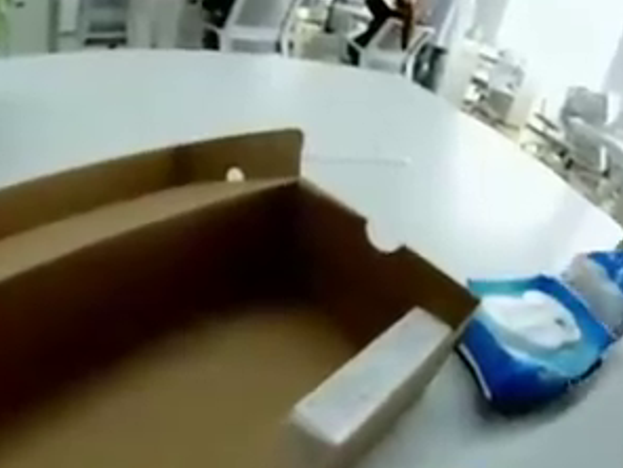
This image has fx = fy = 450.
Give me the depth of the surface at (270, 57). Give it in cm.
107 cm

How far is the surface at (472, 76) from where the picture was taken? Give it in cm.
428 cm

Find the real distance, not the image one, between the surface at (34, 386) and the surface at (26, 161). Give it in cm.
33 cm

